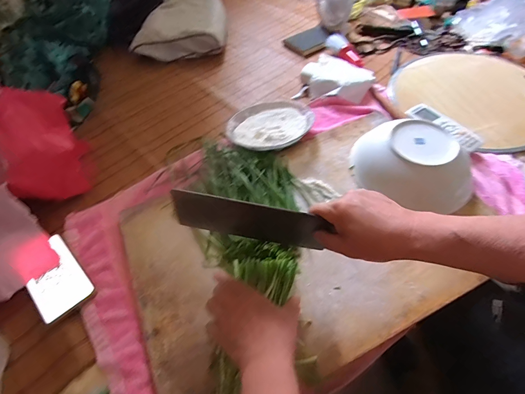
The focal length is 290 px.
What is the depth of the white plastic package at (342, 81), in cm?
73.3
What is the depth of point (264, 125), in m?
0.600
